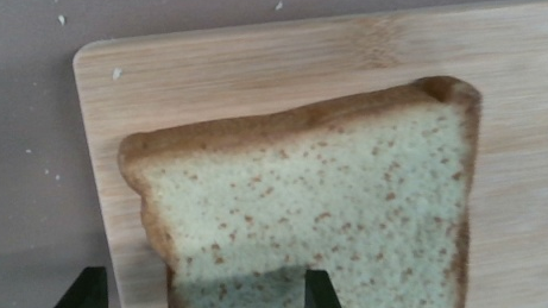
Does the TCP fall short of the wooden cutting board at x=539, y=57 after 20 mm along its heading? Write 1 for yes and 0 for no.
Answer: 0
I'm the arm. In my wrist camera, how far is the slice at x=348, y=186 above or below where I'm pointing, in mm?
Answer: 40 mm up
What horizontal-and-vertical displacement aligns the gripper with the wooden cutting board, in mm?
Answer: 119 mm to the right / 82 mm up
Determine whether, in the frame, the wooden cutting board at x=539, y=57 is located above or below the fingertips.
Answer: above
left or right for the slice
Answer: right
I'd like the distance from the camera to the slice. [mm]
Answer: 149 mm
